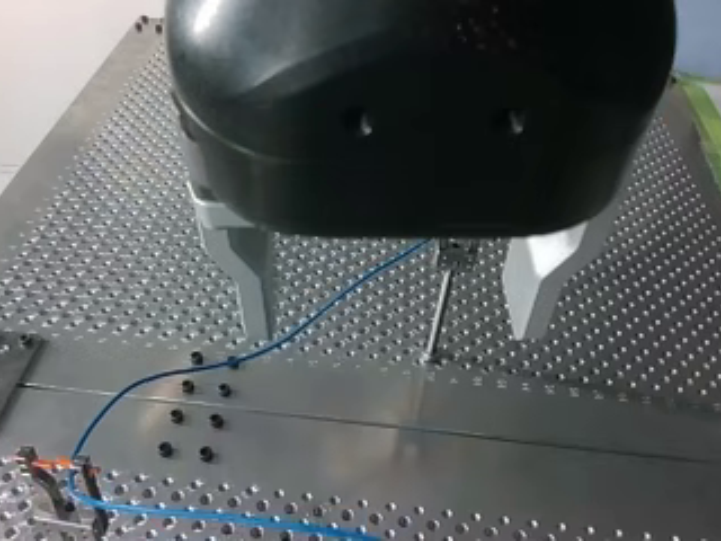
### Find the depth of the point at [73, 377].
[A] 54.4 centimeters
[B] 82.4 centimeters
A

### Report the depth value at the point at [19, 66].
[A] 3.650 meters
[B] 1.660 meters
B

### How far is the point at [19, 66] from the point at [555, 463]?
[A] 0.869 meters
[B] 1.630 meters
B

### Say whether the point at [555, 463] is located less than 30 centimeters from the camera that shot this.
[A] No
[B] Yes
A

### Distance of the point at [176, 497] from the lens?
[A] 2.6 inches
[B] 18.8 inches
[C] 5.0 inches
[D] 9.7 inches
B

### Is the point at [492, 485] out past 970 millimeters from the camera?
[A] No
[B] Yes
A

